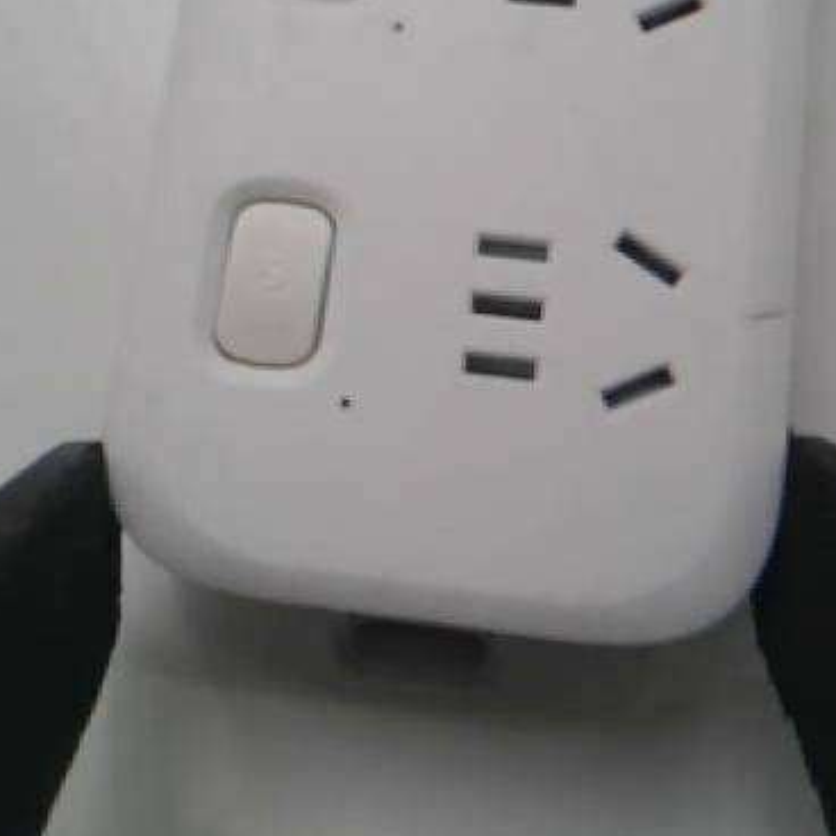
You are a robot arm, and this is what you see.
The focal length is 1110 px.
(1) Someone named the side of the switch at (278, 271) that the power strip is on and got it wrong. Which side did they name, left or right?
Solution: left
(2) Would the left-right distance between the switch and the power strip start shrinking if the switch rolled toward the left of the picture?
Solution: no
